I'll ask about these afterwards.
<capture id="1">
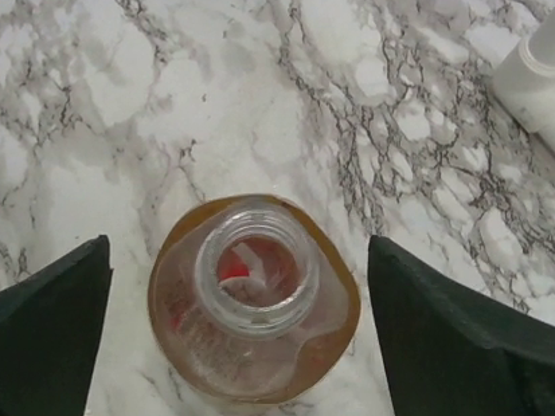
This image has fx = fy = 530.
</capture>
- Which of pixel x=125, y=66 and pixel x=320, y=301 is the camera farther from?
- Pixel x=125, y=66
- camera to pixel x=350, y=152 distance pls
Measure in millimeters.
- Roughly 340 millimetres
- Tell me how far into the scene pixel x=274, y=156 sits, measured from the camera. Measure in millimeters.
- Roughly 334 millimetres
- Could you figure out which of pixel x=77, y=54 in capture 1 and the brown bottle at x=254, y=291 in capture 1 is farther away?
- Pixel x=77, y=54 in capture 1
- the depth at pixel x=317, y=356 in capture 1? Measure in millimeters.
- Roughly 145 millimetres
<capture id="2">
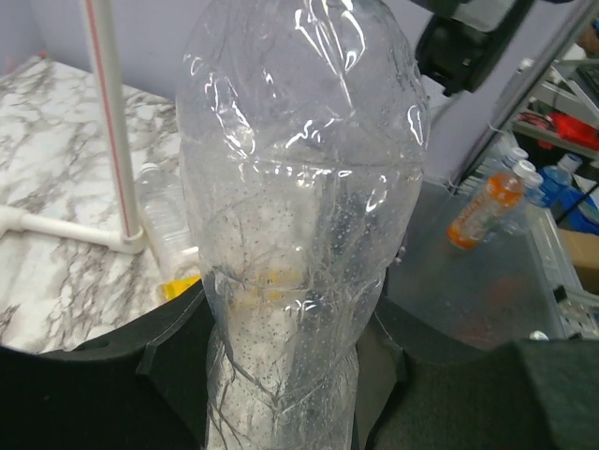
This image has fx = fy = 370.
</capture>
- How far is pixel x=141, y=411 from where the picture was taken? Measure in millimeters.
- Roughly 66 millimetres
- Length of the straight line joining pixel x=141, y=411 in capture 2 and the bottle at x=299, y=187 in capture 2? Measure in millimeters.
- Roughly 58 millimetres
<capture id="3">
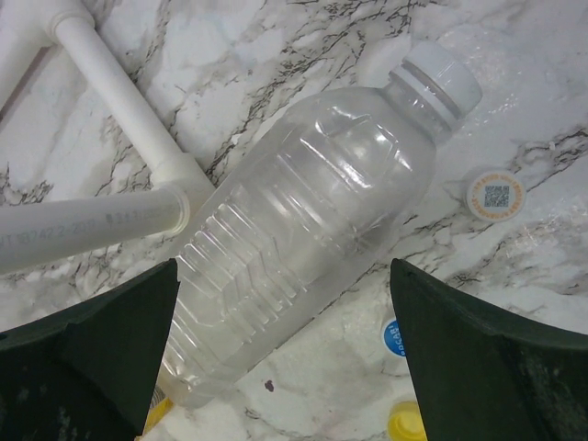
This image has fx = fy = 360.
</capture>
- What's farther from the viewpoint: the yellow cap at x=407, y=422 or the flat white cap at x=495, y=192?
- The yellow cap
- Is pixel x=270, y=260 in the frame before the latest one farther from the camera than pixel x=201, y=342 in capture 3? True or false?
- False
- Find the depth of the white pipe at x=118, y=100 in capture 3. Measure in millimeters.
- Roughly 246 millimetres
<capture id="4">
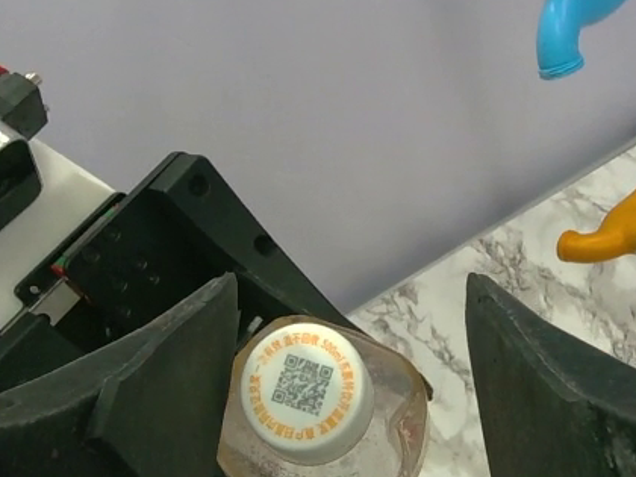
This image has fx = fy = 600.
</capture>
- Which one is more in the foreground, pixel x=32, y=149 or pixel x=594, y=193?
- Pixel x=32, y=149
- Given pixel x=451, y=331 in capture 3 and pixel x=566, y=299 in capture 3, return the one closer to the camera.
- Pixel x=451, y=331 in capture 3
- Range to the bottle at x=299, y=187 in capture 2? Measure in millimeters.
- Roughly 92 millimetres
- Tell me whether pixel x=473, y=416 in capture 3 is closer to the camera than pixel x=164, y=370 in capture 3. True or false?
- True
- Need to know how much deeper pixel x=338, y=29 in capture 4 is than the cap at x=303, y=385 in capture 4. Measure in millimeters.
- Roughly 453 millimetres
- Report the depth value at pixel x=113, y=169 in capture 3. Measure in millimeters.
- Roughly 292 millimetres
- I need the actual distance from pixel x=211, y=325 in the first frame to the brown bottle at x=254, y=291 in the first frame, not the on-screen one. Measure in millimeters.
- Roughly 13 millimetres
